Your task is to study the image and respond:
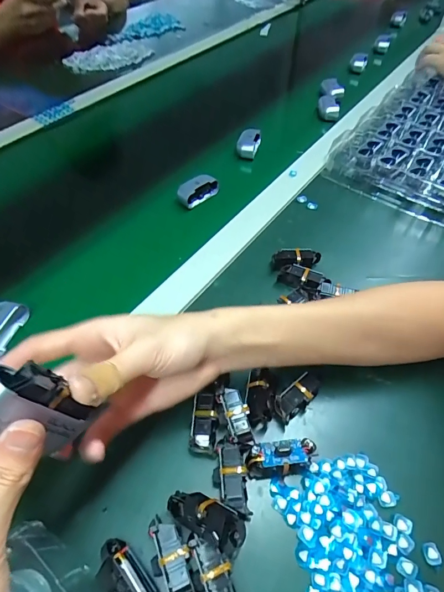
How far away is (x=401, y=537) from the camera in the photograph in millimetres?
262

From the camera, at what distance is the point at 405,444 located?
0.303m

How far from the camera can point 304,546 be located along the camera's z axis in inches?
10.13

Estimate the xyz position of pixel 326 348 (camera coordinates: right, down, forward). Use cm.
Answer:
(8.6, 4.3, 30.2)

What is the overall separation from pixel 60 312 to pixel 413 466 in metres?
0.482

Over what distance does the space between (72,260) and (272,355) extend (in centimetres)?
36.9

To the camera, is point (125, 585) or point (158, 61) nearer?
point (125, 585)

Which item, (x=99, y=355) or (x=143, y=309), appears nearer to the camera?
(x=99, y=355)

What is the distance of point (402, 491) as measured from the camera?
11.07 inches

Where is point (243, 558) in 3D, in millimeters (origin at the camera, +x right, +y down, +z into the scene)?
(15, 183, 257)

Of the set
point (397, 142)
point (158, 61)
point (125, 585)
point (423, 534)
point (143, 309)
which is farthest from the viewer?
point (158, 61)

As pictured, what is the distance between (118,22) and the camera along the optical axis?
1096 millimetres

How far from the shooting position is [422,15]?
3.366ft

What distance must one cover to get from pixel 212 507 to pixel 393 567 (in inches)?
5.12

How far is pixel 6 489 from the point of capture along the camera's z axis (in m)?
0.165

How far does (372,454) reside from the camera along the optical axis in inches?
11.72

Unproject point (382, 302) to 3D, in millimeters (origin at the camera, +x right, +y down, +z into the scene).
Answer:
(135, 6, 309)

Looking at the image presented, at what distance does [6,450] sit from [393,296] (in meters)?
0.290

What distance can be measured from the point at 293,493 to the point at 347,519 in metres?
0.041

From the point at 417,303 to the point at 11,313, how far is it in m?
0.374

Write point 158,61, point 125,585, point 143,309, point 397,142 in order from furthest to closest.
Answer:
point 158,61, point 397,142, point 143,309, point 125,585

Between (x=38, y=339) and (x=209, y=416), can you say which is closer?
(x=38, y=339)

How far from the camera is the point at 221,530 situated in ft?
0.780
